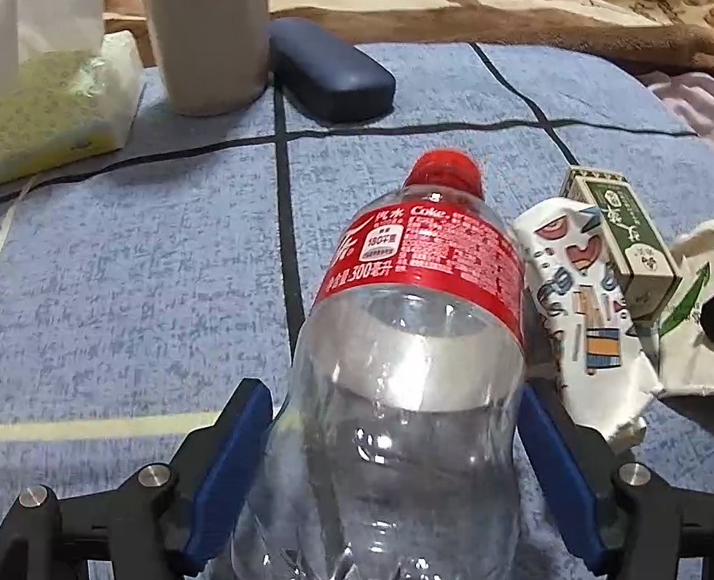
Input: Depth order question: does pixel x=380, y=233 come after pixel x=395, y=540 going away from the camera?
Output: Yes.
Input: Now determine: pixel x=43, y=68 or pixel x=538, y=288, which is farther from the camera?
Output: Pixel x=43, y=68.
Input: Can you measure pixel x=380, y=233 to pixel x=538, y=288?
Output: About 5.0 centimeters.
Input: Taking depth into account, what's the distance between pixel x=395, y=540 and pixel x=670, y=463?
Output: About 11.1 centimeters.
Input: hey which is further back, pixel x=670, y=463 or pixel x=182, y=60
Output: Pixel x=182, y=60.
